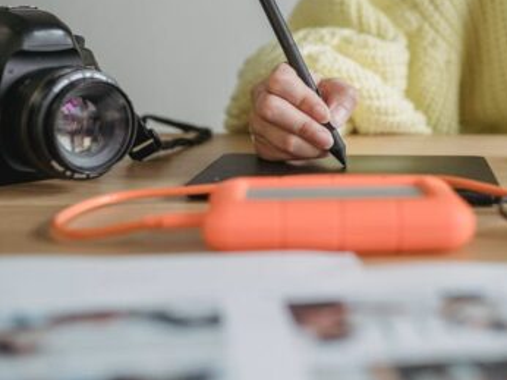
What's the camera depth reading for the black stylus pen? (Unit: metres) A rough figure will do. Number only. 0.93
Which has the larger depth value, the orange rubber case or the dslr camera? dslr camera
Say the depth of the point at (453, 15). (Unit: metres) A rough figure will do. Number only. 1.30
